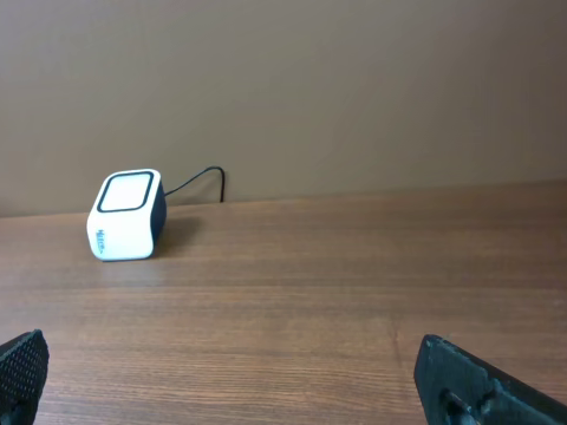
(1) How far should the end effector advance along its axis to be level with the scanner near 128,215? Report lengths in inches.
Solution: 15.0
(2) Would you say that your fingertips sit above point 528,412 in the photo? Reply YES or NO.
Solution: YES
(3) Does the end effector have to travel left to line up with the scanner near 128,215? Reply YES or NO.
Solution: YES
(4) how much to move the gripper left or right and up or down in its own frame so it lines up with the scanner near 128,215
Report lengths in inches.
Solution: 5.4 left, then 5.6 down
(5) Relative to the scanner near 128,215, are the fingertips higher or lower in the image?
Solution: lower
